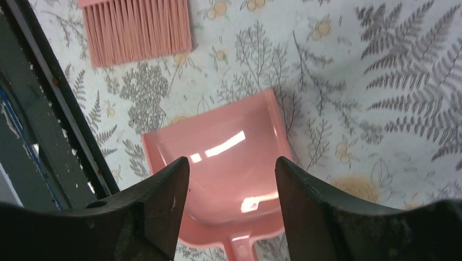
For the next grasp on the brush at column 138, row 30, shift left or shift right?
It's left for the brush at column 138, row 30.
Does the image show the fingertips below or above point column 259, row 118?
The fingertips appear below point column 259, row 118 in the image.
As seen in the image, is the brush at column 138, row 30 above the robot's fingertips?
Yes.
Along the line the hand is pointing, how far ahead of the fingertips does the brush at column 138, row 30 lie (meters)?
Approx. 0.149 meters.
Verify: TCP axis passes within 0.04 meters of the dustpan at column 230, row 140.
No.
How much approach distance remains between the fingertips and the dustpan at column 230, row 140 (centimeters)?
Around 6.4 centimeters forward.
